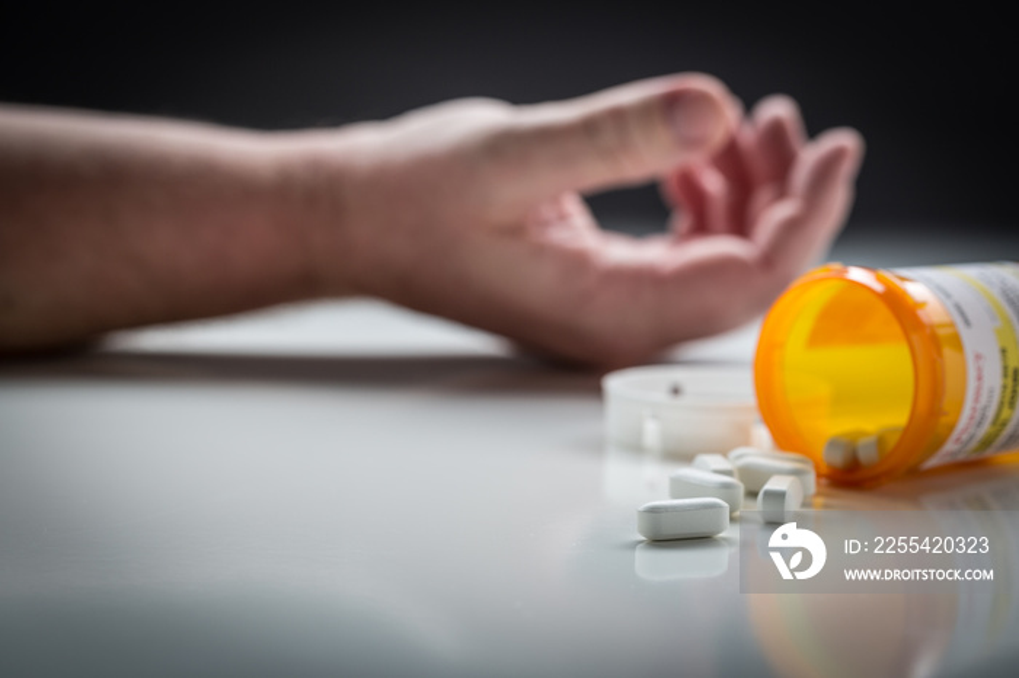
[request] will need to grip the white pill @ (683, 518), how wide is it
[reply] Around 0.3 inches across.
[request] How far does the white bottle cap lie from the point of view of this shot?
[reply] Depth: 13.6 inches.
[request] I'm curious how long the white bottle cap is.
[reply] 1.3 inches end to end.
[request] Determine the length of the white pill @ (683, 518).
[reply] 0.6 inches, roughly.
